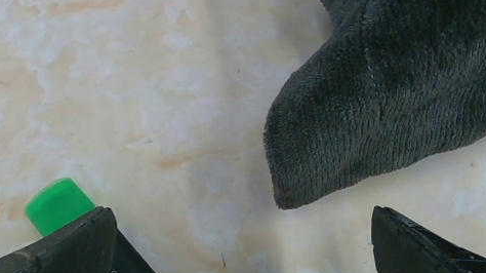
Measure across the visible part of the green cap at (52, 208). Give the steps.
Real size ≈ 2.6 cm
Edges: (32, 223), (81, 189)
Size in the image = √((81 − 32)² + (223 − 189)²) = 60 px
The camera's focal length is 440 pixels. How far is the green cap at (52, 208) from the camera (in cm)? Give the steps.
Distance = focal length × real size ÷ size in the image = 440 × 2.6 ÷ 60 = 19.1 cm
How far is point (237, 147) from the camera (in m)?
0.234
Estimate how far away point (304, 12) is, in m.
0.282
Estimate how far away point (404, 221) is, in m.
0.130
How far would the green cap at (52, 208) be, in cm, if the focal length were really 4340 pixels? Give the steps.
Distance = focal length × real size ÷ size in the image = 4340 × 2.6 ÷ 60 = 188.1 cm
